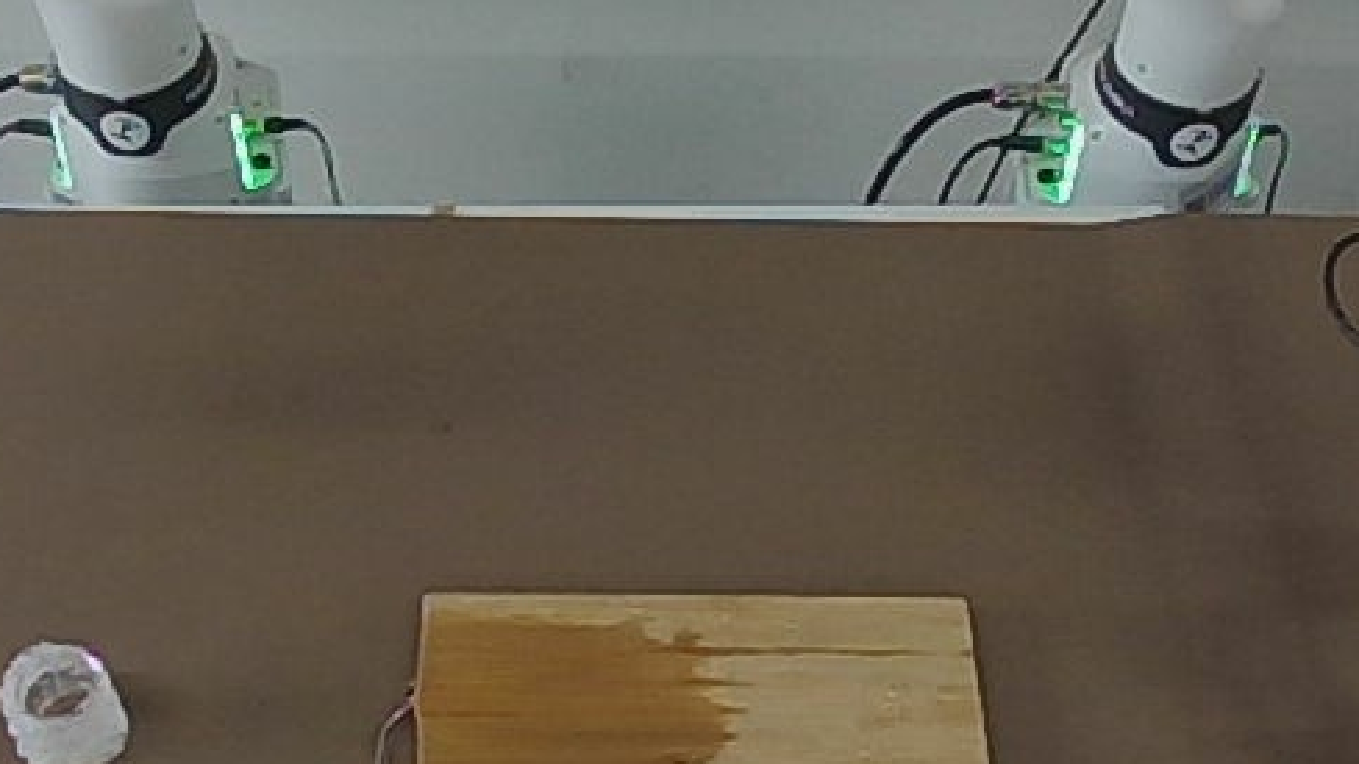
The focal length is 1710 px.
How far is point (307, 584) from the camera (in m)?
1.05
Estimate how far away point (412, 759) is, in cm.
97.8
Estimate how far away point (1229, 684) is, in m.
1.02
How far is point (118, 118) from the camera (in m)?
1.29
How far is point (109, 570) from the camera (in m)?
1.06
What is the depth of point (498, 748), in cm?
96.7
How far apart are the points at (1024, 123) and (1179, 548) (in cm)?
51.7
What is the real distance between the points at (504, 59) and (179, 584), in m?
1.05
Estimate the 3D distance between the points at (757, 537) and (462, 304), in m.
0.28
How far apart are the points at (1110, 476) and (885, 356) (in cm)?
17.1
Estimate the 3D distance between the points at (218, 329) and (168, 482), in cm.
13.4
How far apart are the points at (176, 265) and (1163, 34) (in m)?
0.74
